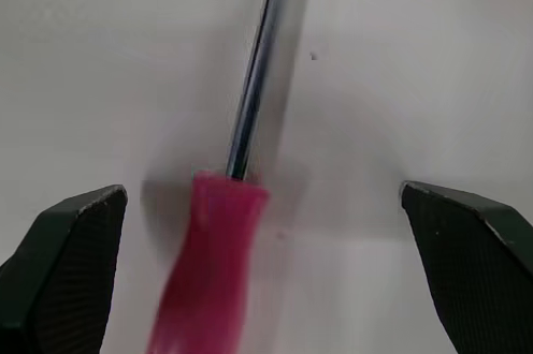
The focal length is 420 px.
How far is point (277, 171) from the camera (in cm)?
10.0
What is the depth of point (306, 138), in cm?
9.9
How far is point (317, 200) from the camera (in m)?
0.100
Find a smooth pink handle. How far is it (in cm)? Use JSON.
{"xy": [198, 324], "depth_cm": 9.1}
